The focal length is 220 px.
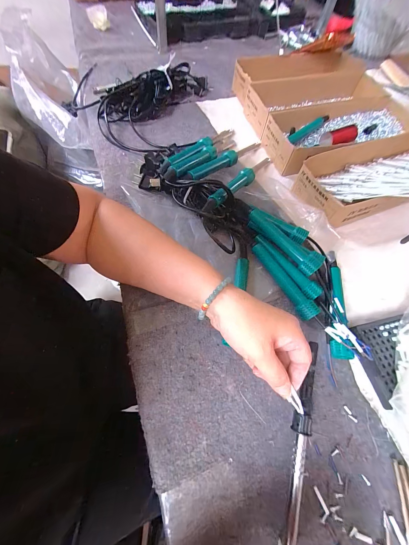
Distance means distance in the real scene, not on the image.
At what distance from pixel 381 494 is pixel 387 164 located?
469mm

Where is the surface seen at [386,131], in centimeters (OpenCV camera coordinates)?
(36.4, -28.3, 44.8)

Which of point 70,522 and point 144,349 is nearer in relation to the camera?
point 144,349

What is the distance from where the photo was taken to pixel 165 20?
2.103 feet

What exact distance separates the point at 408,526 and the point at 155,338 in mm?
297

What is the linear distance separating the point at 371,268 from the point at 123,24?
1.002 metres

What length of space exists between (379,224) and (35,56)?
93.1 centimetres

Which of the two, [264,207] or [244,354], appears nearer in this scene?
[244,354]

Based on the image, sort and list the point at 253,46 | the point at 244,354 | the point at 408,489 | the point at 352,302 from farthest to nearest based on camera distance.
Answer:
the point at 253,46, the point at 352,302, the point at 408,489, the point at 244,354

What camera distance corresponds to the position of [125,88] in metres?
0.453

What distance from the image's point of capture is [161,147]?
1.388 ft

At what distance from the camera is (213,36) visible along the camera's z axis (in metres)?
0.641

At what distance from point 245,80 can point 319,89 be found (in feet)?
0.596

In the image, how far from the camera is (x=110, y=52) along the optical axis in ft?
1.892

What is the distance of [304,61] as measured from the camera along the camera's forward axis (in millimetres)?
541

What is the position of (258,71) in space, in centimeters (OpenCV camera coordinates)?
(13.0, -48.6, 54.2)

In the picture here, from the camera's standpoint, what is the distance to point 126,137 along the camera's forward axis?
44.5 centimetres

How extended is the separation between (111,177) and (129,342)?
0.286 metres

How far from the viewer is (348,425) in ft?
0.790

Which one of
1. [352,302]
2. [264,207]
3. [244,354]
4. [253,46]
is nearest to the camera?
[244,354]

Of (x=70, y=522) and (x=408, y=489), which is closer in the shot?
(x=408, y=489)

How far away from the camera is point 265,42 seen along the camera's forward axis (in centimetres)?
62.3

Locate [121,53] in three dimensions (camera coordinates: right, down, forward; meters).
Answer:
(-0.215, -0.570, 0.583)
